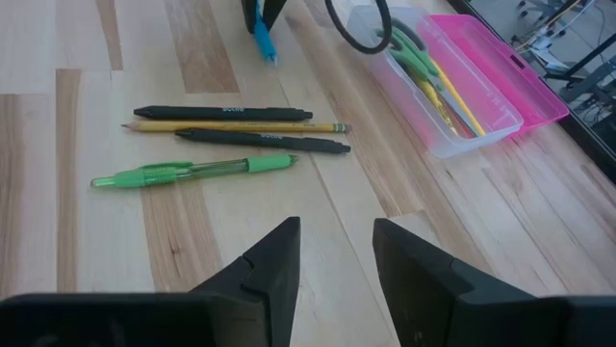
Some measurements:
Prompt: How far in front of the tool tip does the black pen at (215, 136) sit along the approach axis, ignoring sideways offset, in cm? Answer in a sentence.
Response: Along the tool axis, the black pen at (215, 136) sits beyond the tool tip by 14.0 cm.

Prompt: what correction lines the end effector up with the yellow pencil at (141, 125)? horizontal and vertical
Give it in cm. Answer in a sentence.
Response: To point right at the yellow pencil at (141, 125), I need to shift 13.2 cm left and 1.1 cm up.

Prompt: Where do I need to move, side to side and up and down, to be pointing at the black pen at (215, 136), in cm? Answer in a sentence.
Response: To point right at the black pen at (215, 136), I need to shift 8.3 cm left and 0.0 cm up.

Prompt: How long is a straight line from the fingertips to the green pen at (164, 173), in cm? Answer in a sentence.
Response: The Euclidean distance from the gripper fingertips to the green pen at (164, 173) is 14.6 cm.

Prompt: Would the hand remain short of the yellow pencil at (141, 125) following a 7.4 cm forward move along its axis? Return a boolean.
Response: True

